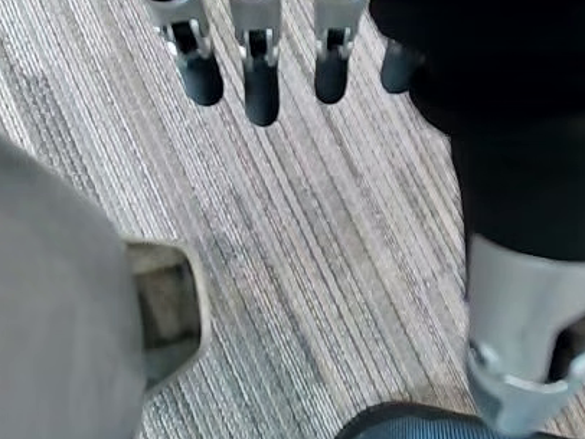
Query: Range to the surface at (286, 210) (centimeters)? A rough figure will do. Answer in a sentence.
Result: The surface at (286, 210) is at a depth of 44 cm.
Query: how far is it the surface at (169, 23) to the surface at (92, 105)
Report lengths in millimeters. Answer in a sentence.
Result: Going straight from the surface at (169, 23) to the surface at (92, 105) covers 321 mm.
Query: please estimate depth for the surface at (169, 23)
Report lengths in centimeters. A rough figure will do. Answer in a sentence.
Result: The camera sees the surface at (169, 23) at a depth of 13 cm.
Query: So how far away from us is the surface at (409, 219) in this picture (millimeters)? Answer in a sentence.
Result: From the lens, the surface at (409, 219) is about 479 mm away.
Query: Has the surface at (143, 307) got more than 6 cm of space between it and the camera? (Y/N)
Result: Y
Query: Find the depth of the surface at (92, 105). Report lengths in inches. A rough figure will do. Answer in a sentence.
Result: The depth of the surface at (92, 105) is 16 in.
